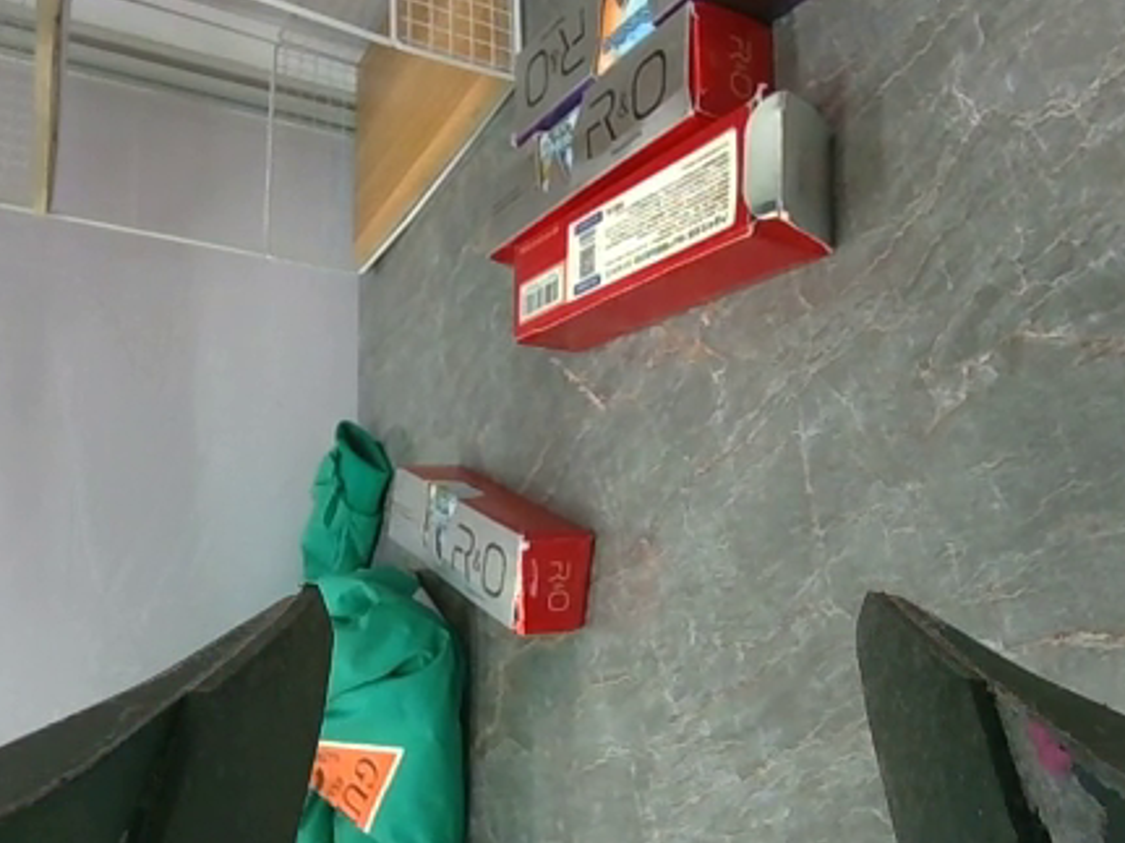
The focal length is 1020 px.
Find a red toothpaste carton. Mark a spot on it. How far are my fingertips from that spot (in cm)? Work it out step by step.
Where the fingertips would meet: at (592, 617), depth ≈ 14.9 cm
Red toothpaste carton: at (724, 210), depth ≈ 36.1 cm
Forward = object depth - fingertip depth = 36.1 - 14.9 = 21.2 cm
Right of the fingertips ≈ 4.4 cm
Down from the fingertips ≈ -11.4 cm
Straight-line distance = √(forward² + right² + down²) = √(21.2² + 4.4² + (-11.4)²) = 24.5 cm
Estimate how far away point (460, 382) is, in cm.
66.0
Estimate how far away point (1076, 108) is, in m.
0.286
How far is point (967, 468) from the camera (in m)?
0.310
